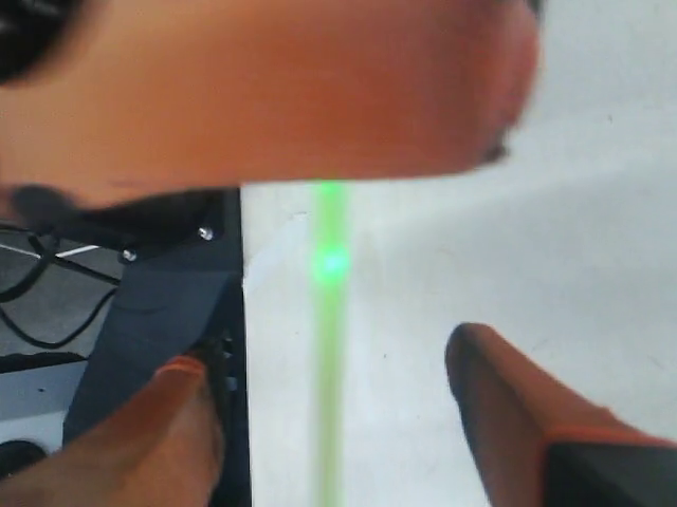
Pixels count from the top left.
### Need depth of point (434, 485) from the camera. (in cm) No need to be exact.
Approximately 28 centimetres.

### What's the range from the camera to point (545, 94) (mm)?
Approximately 315 millimetres.

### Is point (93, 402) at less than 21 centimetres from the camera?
No.

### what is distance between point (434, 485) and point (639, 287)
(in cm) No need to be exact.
Approximately 15 centimetres.

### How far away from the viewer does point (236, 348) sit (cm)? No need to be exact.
Approximately 39 centimetres.

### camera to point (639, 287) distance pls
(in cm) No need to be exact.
Approximately 27 centimetres.

